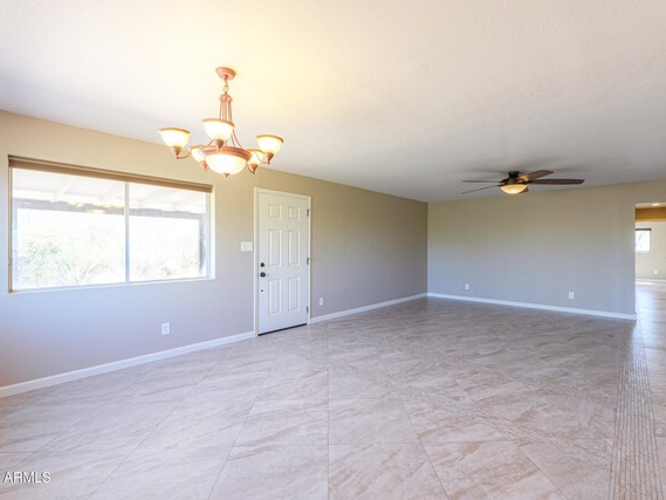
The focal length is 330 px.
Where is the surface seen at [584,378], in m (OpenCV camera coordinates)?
(2.48, 1.26, 3.16)

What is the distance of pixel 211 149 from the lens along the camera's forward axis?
6.83ft

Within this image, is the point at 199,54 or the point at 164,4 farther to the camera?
the point at 199,54

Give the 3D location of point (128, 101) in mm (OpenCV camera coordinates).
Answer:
(-1669, -1216, 2733)

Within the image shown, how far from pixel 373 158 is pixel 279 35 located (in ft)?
8.65

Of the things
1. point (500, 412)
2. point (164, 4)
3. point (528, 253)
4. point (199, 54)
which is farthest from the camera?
point (528, 253)

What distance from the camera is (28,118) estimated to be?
10.0 feet

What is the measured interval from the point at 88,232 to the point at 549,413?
456 centimetres

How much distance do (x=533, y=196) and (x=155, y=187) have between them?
684cm

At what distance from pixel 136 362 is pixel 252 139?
2763 mm

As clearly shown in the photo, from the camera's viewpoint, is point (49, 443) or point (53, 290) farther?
point (53, 290)

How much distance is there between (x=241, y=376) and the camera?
11.0 feet

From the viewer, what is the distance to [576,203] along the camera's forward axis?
619 centimetres

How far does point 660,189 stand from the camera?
209 inches

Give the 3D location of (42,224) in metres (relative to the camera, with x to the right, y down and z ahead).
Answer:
(-2.75, -0.25, 3.20)

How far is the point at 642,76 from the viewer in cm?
218

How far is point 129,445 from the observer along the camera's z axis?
2.23m

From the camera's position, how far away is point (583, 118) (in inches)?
114

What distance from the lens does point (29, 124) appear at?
10.0ft

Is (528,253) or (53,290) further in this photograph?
(528,253)

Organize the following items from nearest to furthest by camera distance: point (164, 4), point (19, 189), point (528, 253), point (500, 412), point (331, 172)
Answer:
1. point (164, 4)
2. point (500, 412)
3. point (19, 189)
4. point (331, 172)
5. point (528, 253)

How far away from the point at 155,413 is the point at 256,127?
2.67 metres

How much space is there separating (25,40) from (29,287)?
2.21 m
